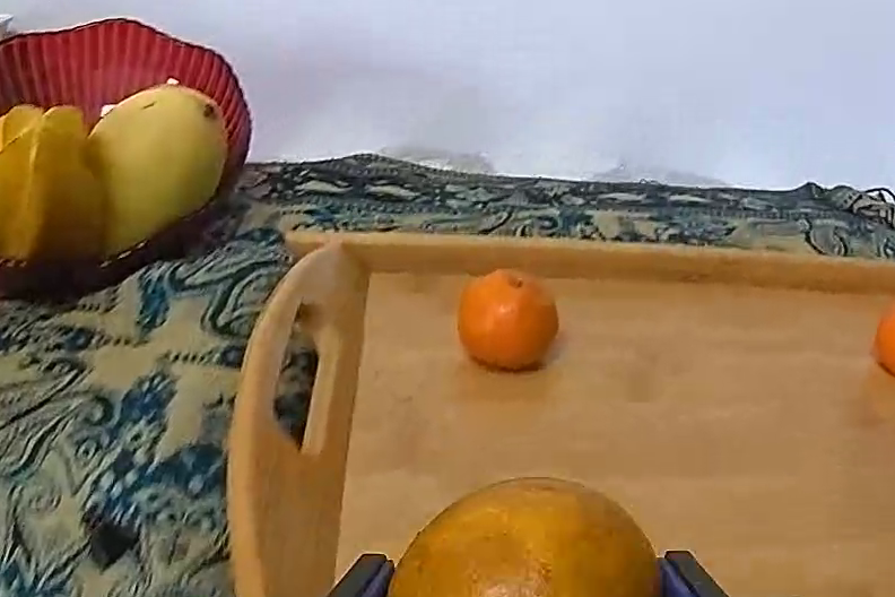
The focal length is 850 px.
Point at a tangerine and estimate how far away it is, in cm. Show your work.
Pixel: (505, 310)
Edge pixels: (507, 269), (507, 370)
Apparent size = 370 - 269 = 101 px
True size: about 4.1 cm
Distance from the camera = focal length * true size / apparent size = 850 * 4.1 / 101 = 34.5 cm
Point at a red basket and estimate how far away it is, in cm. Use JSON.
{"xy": [96, 65], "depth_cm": 48.8}
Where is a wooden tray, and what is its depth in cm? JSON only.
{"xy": [718, 391], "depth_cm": 35.1}
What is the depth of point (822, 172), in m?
0.70
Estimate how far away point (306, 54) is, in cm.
61.8
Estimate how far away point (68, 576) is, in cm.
24.3
